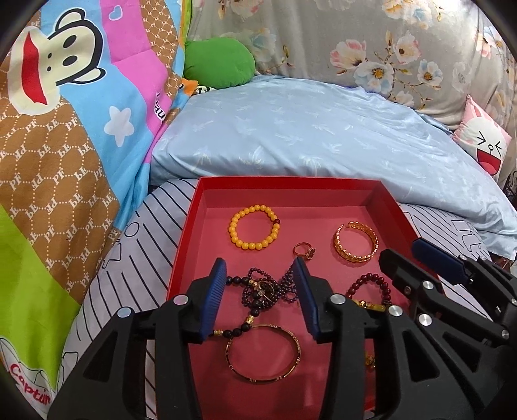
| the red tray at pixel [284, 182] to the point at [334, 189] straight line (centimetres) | 6.5 |
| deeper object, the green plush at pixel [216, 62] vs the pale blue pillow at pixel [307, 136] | green plush |
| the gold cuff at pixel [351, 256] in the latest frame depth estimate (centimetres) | 19.3 |
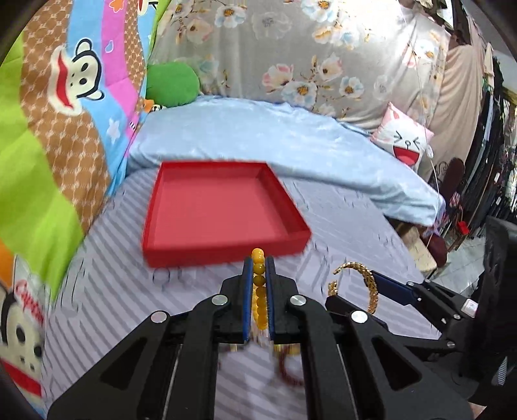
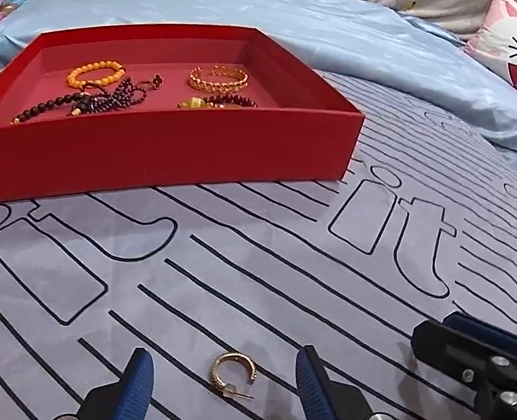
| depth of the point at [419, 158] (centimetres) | 29.6 |
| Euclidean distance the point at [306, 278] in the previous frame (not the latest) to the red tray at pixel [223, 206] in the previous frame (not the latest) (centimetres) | 19.6 |
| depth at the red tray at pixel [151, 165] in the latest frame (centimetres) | 18.8 |
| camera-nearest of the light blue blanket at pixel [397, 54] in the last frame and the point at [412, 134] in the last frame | point at [412, 134] in the last frame |
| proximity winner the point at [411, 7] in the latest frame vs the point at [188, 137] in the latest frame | point at [188, 137] in the latest frame |
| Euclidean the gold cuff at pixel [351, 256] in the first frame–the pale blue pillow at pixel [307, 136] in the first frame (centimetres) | 23.7 |
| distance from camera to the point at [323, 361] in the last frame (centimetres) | 13.7 |
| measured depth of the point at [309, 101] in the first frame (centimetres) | 54.1 |
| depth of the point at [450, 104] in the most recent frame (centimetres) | 46.3 |
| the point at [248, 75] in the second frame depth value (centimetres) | 94.1 |
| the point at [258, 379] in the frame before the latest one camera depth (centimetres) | 15.8 |
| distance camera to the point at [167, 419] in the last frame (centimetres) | 10.7 |
